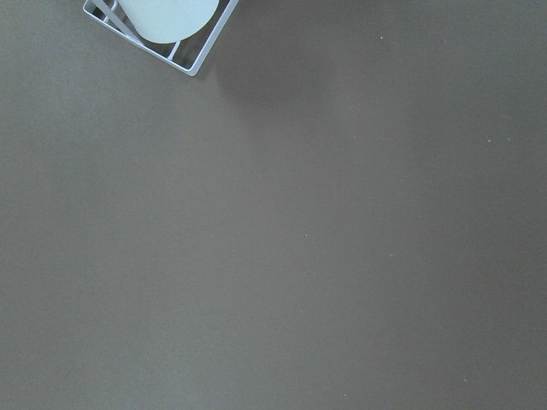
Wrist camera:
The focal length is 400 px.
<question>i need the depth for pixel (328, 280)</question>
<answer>Pixel (328, 280) appears at a camera distance of 0.384 m.</answer>
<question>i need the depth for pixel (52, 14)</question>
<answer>Pixel (52, 14) appears at a camera distance of 0.416 m.</answer>
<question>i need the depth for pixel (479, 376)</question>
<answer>Pixel (479, 376) appears at a camera distance of 0.369 m.</answer>
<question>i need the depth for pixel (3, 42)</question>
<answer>Pixel (3, 42) appears at a camera distance of 0.420 m.</answer>
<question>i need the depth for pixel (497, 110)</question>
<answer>Pixel (497, 110) appears at a camera distance of 0.374 m.</answer>
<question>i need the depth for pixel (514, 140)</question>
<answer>Pixel (514, 140) appears at a camera distance of 0.372 m.</answer>
